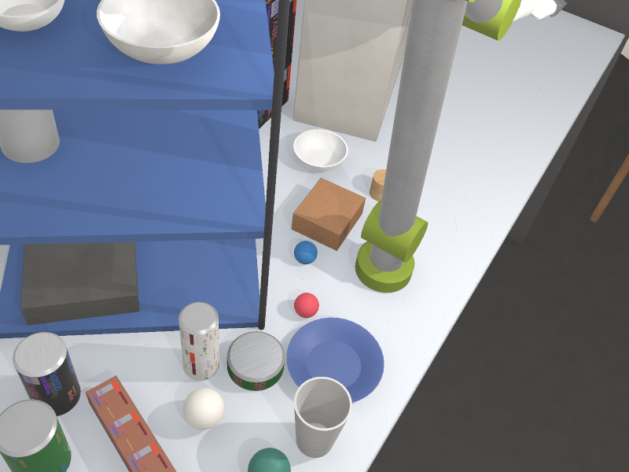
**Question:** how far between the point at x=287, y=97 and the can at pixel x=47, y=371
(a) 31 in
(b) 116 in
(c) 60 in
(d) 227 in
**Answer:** a

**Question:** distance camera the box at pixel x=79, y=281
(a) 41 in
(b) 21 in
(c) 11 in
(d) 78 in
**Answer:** a

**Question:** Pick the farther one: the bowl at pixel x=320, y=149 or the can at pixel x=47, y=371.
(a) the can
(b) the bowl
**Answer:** b

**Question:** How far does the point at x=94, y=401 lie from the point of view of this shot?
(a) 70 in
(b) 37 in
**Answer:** b

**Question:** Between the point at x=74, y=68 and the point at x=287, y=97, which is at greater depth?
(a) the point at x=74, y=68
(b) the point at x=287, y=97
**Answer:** b

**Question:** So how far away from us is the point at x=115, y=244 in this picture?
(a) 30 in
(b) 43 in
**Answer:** b

